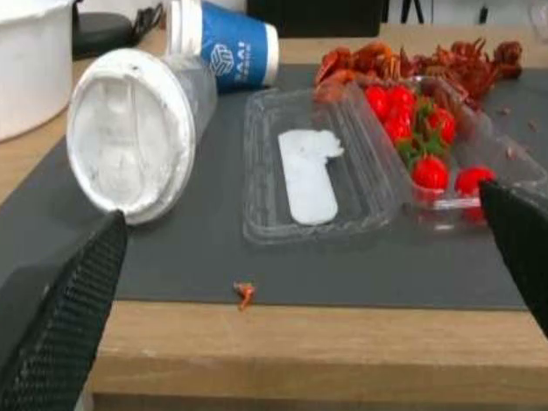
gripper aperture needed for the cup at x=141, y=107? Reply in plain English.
Close to 85 millimeters.
